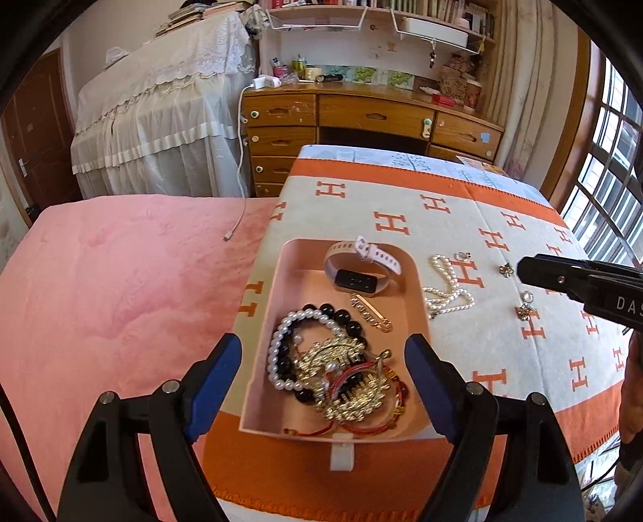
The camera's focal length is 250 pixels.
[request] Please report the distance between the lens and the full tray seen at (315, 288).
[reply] The full tray seen at (315, 288) sits about 25.7 cm away.
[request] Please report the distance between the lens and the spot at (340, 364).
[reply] The spot at (340, 364) sits about 18.7 cm away.
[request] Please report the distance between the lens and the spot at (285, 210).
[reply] The spot at (285, 210) sits about 34.7 cm away.
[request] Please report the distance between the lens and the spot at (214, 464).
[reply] The spot at (214, 464) sits about 14.3 cm away.
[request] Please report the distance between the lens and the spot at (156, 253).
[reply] The spot at (156, 253) sits about 47.5 cm away.
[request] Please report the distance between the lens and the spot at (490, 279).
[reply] The spot at (490, 279) sits about 26.6 cm away.
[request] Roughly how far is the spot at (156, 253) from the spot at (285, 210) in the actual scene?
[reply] It comes to 35.0 cm.
